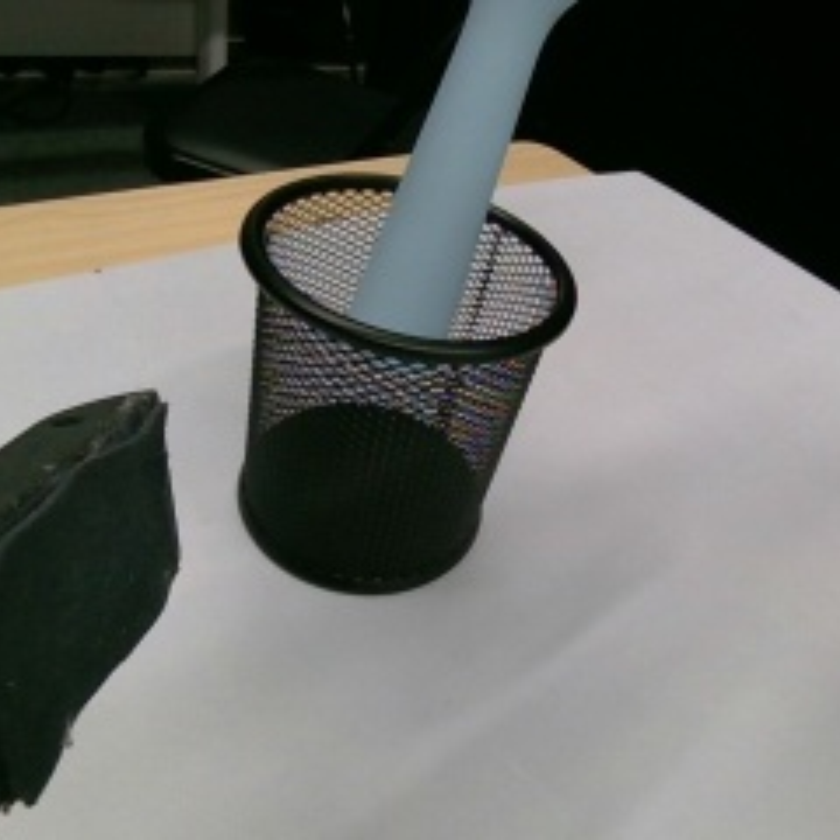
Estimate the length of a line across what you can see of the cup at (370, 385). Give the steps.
True size ≈ 7.5 cm
Edges: (253, 385), (526, 385)
Apparent size = 526 - 253 = 273 px
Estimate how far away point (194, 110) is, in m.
0.972
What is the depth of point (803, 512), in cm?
31.9
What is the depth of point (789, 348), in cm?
42.4
